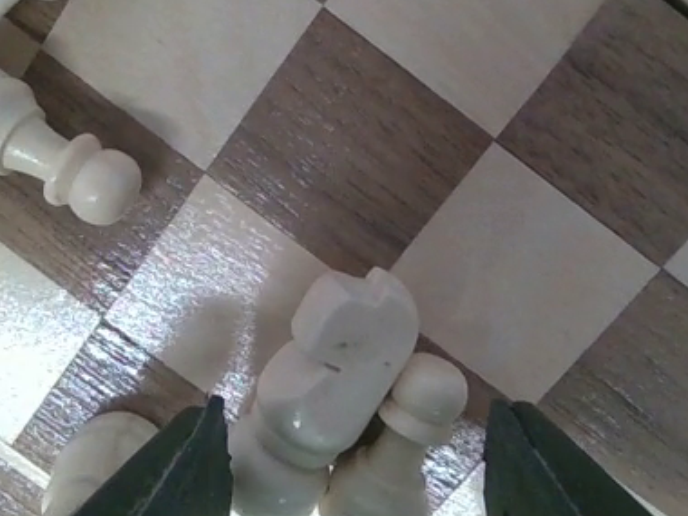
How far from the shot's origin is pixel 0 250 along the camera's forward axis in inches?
4.38

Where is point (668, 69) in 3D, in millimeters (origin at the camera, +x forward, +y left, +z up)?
(94, -44, 26)

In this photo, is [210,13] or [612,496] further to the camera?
[210,13]

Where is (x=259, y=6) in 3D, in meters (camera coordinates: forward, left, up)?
(0.097, 0.012, 0.035)

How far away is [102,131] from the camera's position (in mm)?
104

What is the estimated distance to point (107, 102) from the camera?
0.337 feet

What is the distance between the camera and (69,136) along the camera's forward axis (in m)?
0.105

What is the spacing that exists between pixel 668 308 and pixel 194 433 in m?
0.069

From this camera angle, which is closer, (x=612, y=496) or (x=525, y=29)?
(x=612, y=496)

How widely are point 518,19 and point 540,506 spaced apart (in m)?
0.061

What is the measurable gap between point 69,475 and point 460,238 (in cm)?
6.9

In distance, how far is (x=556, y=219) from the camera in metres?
0.102

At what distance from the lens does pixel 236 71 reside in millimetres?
100

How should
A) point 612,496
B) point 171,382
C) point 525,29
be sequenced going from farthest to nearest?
1. point 171,382
2. point 525,29
3. point 612,496

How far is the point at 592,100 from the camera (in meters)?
0.096

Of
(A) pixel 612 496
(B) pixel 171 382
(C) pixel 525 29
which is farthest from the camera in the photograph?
(B) pixel 171 382

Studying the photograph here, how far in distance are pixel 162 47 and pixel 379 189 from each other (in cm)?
3.7

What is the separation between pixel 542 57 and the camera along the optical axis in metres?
0.095

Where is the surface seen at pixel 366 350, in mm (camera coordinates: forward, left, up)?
(96, -3, -12)

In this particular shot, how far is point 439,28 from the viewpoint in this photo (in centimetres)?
9.5

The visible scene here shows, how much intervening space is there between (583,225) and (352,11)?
1.76 inches

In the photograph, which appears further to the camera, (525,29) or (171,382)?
(171,382)

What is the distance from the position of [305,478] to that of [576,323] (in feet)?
0.148
